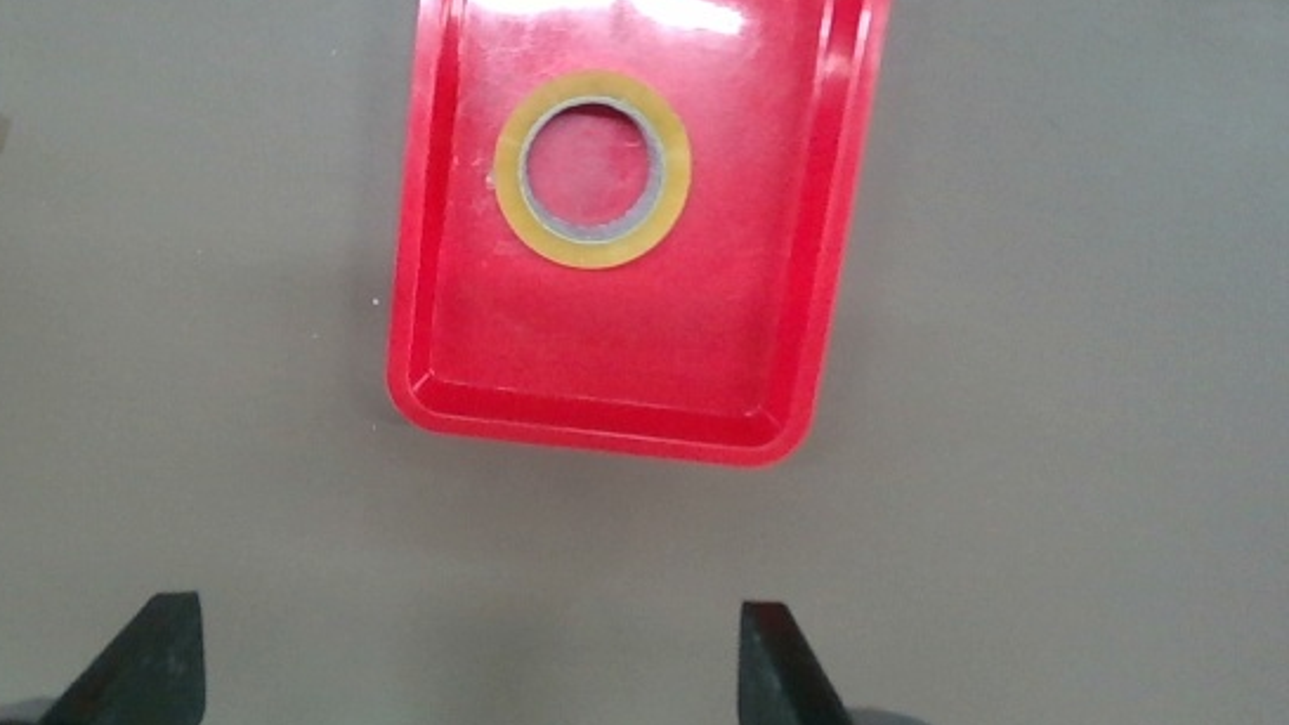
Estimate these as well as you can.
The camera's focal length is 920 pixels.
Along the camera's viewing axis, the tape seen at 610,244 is 54.6 centimeters out.
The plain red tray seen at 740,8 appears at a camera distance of 54.0 centimeters.
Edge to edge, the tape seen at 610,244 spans 11.6 centimeters.
